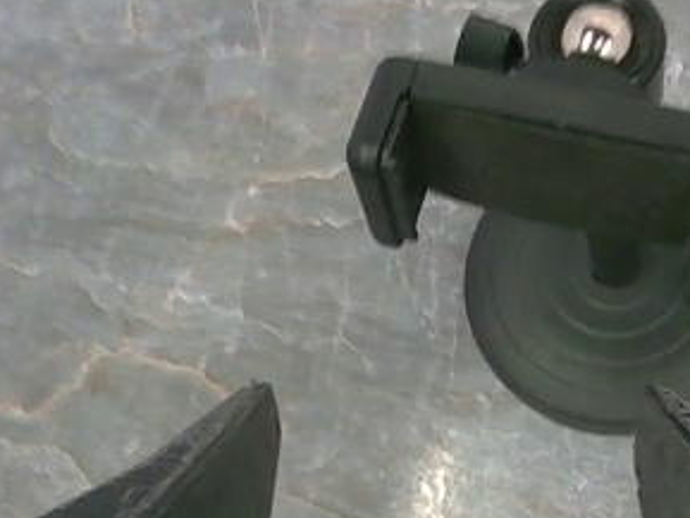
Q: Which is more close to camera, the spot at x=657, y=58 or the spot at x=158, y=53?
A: The spot at x=657, y=58 is in front.
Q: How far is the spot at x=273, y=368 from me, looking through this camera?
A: It's about 368 mm away.
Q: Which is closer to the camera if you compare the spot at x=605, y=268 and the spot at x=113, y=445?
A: Looks like the spot at x=605, y=268.
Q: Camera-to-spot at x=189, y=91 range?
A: 423 mm.
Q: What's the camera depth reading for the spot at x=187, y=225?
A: I'd say 401 mm.
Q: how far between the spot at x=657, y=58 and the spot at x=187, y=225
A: Roughly 261 mm.
